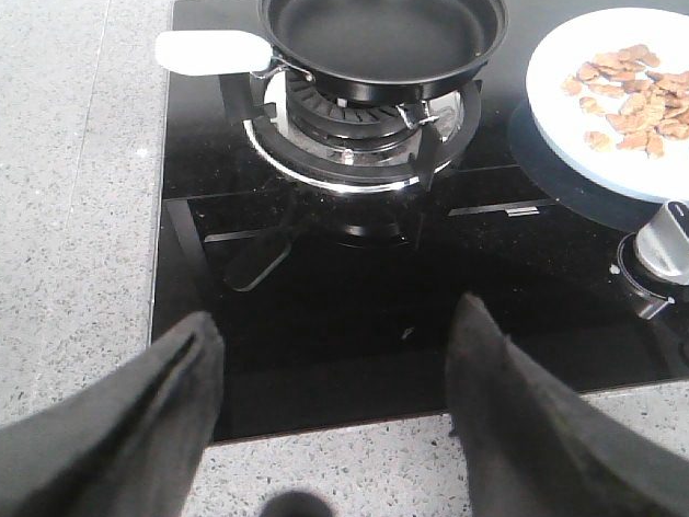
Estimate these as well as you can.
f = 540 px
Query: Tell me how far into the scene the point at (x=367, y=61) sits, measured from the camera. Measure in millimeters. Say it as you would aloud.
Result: Three hundred fifty-one millimetres.
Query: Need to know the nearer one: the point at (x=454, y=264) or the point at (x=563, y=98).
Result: The point at (x=454, y=264).
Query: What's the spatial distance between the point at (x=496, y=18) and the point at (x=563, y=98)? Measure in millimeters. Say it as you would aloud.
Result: One hundred nine millimetres.
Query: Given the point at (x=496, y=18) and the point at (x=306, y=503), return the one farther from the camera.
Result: The point at (x=496, y=18).
